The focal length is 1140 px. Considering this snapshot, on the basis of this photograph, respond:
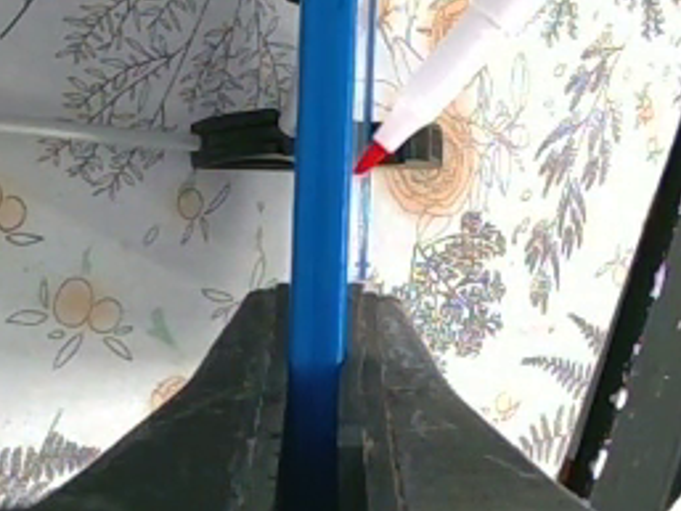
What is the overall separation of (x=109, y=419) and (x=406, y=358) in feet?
0.691

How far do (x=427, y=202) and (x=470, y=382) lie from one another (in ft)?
0.210

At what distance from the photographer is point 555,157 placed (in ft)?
1.333

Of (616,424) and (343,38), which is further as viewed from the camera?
(616,424)

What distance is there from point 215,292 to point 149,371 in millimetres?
29

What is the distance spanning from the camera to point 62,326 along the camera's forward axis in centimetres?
30.1

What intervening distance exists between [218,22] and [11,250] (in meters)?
0.087

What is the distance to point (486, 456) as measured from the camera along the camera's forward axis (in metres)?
0.090

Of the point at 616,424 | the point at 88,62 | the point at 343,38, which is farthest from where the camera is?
the point at 616,424

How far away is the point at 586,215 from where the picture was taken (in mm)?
418

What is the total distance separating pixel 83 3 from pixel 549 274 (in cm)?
19.4

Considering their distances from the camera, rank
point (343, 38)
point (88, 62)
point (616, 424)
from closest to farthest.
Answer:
point (343, 38), point (88, 62), point (616, 424)

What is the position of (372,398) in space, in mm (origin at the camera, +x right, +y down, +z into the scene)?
(3, 13, 103)

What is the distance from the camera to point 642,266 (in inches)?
17.36

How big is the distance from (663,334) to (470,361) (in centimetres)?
9.9

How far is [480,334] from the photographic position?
0.389 m

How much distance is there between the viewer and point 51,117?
296 millimetres

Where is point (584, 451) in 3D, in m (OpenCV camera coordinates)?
(0.091, 0.072, 0.429)

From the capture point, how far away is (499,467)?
0.291 ft

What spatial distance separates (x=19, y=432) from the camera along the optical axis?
296 mm

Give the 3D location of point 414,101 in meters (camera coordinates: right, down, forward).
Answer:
(0.013, -0.027, 0.201)
